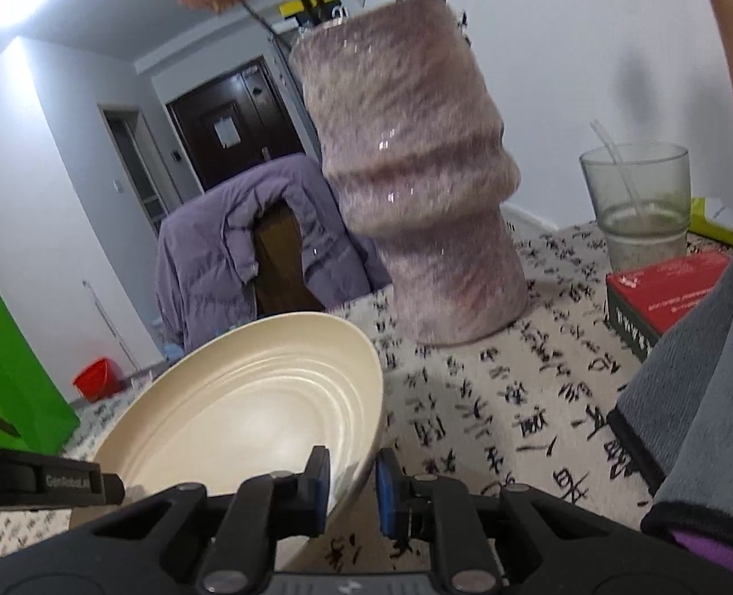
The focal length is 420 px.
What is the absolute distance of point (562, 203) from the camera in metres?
0.78

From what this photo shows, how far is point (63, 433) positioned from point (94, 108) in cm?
332.9

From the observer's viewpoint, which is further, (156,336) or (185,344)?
(156,336)

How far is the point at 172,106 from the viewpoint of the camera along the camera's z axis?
13.184 ft

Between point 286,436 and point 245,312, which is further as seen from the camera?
point 245,312

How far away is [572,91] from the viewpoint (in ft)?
1.88

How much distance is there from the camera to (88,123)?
2511mm

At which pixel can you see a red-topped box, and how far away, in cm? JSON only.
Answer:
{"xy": [662, 293], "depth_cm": 20.9}

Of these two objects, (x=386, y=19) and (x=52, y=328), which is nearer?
(x=386, y=19)

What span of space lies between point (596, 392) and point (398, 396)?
0.13 meters

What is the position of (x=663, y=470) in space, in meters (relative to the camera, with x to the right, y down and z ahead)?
(0.119, 0.063, 0.126)

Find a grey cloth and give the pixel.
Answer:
(709, 379)

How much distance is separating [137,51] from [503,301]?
4.61 m

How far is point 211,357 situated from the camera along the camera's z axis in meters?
0.25

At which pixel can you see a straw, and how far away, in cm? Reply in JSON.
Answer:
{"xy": [636, 198], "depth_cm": 24.3}

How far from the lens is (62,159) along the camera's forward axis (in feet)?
6.94

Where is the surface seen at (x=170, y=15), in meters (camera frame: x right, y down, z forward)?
(-1.712, -2.676, 2.935)

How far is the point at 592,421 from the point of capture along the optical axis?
0.19m

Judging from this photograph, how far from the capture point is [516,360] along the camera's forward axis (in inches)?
10.44
